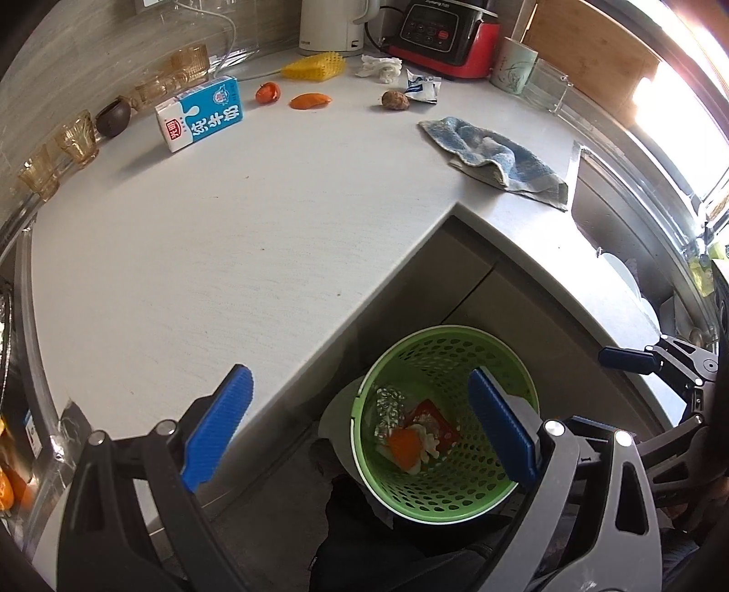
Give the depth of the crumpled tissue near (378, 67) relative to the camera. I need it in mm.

I'd say 363 mm.

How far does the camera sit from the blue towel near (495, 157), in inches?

Depth: 9.3 in.

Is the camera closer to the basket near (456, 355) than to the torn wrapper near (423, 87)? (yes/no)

No

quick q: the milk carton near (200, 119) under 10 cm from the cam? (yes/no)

No

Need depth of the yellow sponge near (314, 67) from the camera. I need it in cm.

Around 33.8 cm.

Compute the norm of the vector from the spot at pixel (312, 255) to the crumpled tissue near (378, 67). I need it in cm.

The distance is about 40.1 cm.

